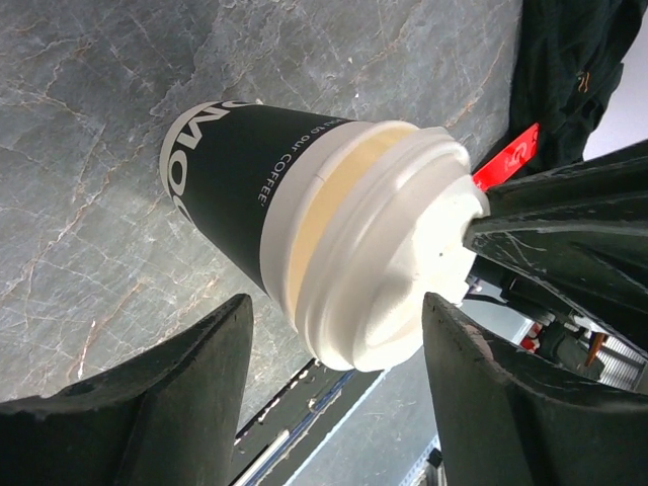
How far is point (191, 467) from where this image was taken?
0.289ft

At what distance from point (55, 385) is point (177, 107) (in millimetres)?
149

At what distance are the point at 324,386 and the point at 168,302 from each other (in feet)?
0.693

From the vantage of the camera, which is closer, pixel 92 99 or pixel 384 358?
pixel 384 358

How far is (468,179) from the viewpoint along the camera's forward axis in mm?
135

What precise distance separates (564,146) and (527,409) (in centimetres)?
54.0

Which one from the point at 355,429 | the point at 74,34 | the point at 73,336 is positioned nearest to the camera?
the point at 74,34

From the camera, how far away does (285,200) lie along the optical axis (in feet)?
0.436

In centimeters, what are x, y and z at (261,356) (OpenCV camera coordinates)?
(-4.6, 8.5, 32.8)

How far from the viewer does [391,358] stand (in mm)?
154

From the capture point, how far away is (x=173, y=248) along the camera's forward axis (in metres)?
0.237

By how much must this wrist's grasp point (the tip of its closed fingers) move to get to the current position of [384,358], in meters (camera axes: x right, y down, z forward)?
(0.017, 0.021, 0.000)

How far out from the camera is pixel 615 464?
4.8cm

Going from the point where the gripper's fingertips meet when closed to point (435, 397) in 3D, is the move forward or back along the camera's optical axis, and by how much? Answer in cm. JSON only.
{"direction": "back", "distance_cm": 2.6}

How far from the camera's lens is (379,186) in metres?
0.119

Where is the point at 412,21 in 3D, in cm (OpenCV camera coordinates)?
(6.2, -15.3, 30.0)

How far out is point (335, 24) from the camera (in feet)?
0.834

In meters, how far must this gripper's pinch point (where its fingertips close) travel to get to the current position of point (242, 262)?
0.035

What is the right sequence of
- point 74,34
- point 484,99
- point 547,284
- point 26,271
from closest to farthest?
1. point 547,284
2. point 74,34
3. point 26,271
4. point 484,99

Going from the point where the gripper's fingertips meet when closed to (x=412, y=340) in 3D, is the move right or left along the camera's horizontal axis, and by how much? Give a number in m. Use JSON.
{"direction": "right", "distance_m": 0.029}

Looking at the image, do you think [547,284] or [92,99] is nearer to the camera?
[547,284]

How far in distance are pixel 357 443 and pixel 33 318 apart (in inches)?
16.38

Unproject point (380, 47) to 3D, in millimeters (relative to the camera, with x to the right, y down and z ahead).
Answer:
(37, -129, 287)

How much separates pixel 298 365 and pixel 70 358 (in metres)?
0.185

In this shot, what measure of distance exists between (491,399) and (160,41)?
0.625 feet

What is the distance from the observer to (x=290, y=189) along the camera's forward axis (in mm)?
133

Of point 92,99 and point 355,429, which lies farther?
point 355,429
